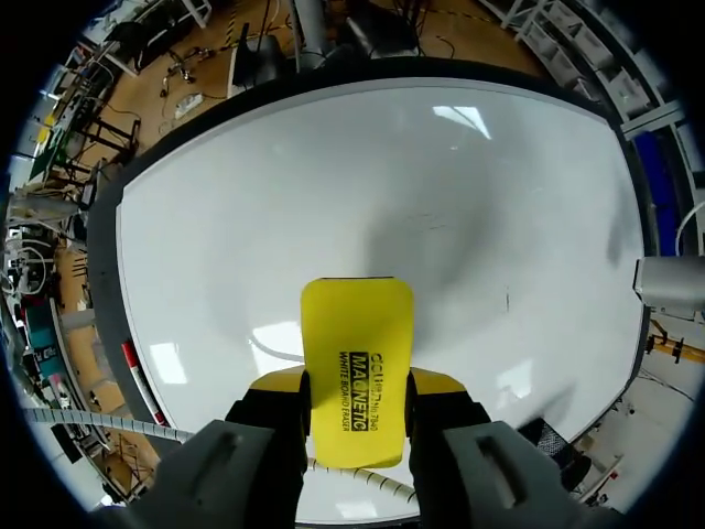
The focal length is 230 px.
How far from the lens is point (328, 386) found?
95mm

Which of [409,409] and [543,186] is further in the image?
[543,186]

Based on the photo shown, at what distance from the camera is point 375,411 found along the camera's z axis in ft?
0.31

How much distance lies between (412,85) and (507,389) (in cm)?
33.8

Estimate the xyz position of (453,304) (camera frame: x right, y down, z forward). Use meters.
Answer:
(0.082, 0.030, 0.187)

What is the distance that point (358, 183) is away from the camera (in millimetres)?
184

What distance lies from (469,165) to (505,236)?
0.07m

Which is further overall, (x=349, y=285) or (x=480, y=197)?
(x=480, y=197)

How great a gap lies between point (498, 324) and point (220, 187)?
0.29m

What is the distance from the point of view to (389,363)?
0.10 metres

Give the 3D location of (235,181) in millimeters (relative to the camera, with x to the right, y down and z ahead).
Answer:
(-115, -83, 185)

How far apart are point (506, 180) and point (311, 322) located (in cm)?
21.6

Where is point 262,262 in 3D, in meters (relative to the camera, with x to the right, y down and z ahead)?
(-0.082, -0.006, 0.187)

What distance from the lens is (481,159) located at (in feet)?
0.59

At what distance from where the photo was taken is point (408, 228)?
18.5 centimetres

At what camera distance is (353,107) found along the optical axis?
7.13 inches

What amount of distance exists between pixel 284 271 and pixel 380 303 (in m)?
0.12

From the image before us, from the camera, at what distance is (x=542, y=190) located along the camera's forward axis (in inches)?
7.14

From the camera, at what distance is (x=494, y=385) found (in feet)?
0.62

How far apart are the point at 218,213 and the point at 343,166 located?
0.12 meters

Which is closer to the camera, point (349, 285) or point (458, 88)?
point (349, 285)
